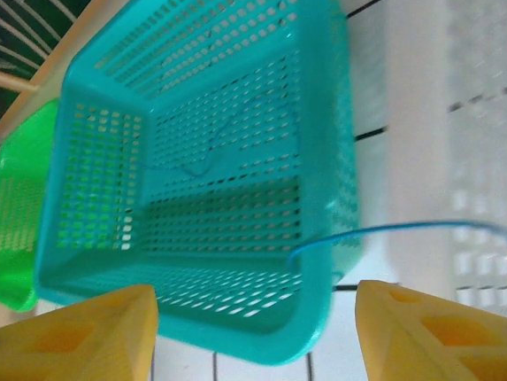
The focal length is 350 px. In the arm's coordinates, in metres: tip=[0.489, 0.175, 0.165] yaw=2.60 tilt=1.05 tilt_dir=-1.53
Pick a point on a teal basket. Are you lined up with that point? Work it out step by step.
Teal basket: pixel (204, 159)
Going straight down, the gripper lands at: (438, 295)
Error right in the picture ≈ -0.195 m
Error up in the picture ≈ 0.137 m
Picture right, in the arm's axes = (cos(yaw), sin(yaw)) = (cos(2.60), sin(2.60)) = (-0.857, 0.516)
Picture up, in the arm's axes = (-sin(yaw), cos(yaw)) = (-0.516, -0.857)
Move = error right × picture right + error up × picture up = -0.195 × (-0.857, 0.516) + 0.137 × (-0.516, -0.857) = (0.096, -0.218) m
Target = tip + move = (0.489, 0.175) + (0.096, -0.218) = (0.585, -0.043) m
Distance to move = √(0.096² + (-0.218)²) = 0.238 m
Lined up (within 0.02 m)? 0.238 ≥ 0.02, so no
